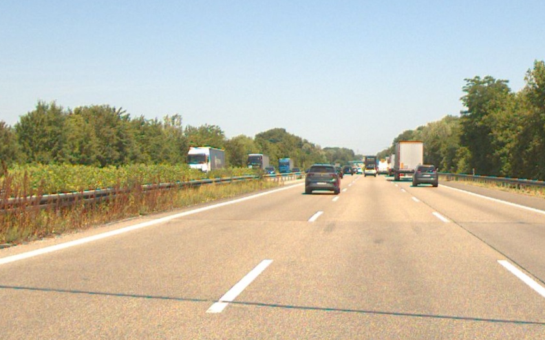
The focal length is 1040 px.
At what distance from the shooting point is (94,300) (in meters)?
11.5

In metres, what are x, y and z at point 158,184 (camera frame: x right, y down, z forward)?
(-3.61, 0.43, 34.17)

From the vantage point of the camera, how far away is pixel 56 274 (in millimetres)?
14186

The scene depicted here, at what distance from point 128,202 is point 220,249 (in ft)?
45.2

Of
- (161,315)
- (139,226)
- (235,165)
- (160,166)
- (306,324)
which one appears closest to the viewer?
(306,324)

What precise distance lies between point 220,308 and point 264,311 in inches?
19.8

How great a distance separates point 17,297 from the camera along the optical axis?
38.7 ft

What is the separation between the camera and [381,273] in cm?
1437

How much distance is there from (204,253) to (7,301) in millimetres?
6290

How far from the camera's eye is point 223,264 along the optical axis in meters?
15.5

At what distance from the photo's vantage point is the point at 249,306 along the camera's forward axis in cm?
1093

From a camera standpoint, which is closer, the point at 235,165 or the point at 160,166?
the point at 160,166

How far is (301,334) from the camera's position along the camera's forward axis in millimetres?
9225

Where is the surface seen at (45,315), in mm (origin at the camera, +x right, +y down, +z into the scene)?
(-2183, 1345, 10465)

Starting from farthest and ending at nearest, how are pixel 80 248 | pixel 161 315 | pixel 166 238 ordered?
pixel 166 238 > pixel 80 248 > pixel 161 315

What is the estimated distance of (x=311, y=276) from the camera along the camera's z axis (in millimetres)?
13849

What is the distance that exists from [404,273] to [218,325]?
508 centimetres

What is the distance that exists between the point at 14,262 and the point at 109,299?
15.2 feet

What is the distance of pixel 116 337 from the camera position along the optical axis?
911cm

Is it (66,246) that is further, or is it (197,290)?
(66,246)

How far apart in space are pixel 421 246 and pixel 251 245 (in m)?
3.08

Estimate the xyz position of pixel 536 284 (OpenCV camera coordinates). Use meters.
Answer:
(3.29, 1.37, 12.80)

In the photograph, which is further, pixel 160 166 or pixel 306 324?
pixel 160 166
